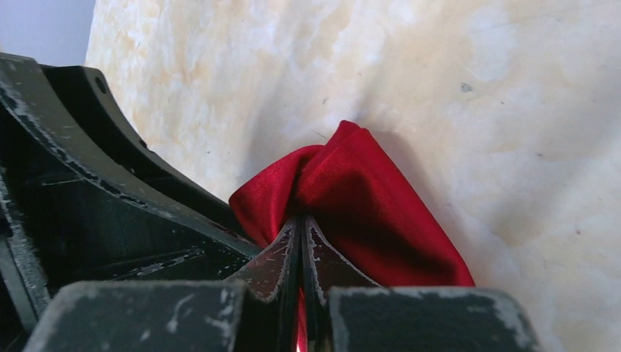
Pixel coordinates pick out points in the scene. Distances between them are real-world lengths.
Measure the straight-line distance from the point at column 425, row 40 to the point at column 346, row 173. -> Close to 0.059 m.
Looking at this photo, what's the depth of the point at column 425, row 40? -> Around 0.121 m.
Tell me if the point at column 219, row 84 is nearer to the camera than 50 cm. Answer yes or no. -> Yes.
